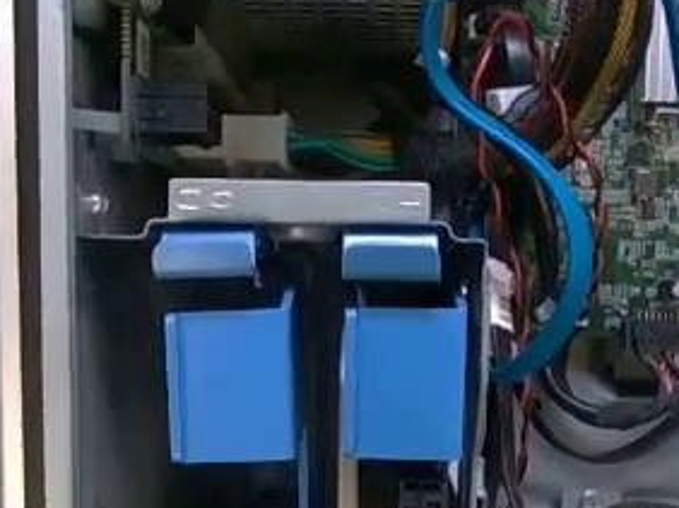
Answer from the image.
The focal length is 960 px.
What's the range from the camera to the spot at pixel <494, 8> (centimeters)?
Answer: Somewhere near 26.9 centimeters.
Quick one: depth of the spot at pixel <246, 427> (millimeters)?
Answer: 162 millimeters or so.
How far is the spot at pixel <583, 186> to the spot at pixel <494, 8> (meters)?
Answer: Around 0.062 meters.
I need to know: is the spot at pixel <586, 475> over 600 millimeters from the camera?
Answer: no
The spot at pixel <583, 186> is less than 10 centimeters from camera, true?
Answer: no
